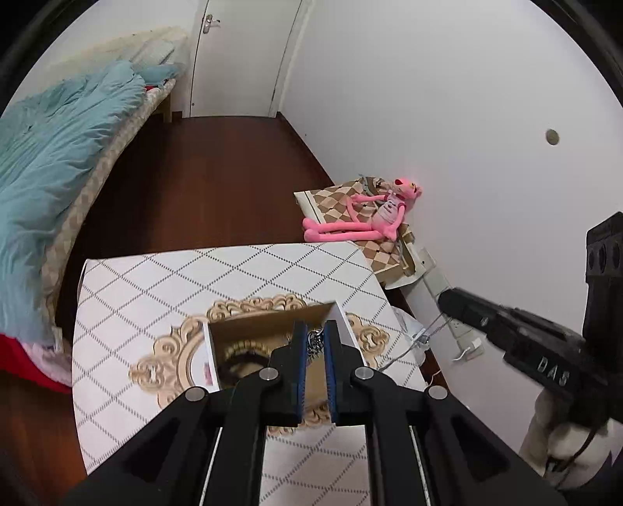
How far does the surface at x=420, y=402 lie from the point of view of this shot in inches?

approx. 2.6 inches

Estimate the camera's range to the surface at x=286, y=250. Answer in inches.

approx. 17.6 inches

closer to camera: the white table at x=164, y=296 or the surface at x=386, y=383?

the surface at x=386, y=383

